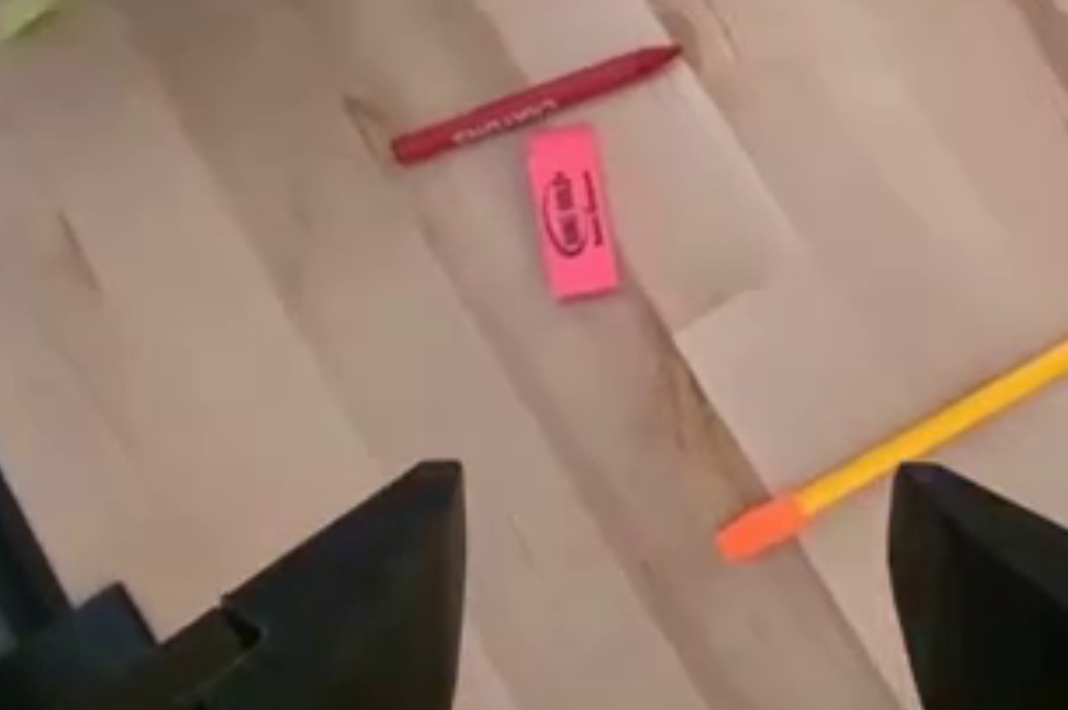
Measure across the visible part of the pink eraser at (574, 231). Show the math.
Physical size ≈ 4.8 cm
Edges: (558, 131), (585, 293)
Size in the image = √((585 − 558)² + (293 − 131)²) = 164 px
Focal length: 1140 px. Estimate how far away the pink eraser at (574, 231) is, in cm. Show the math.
Depth = focal length × physical size / size in the image = 1140 × 4.8 / 164 = 33.4 cm
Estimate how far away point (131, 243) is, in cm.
34.6
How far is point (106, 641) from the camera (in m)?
0.332
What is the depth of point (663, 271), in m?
0.324
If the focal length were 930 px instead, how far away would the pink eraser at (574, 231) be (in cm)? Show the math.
Depth = focal length × physical size / size in the image = 930 × 4.8 / 164 = 27.2 cm
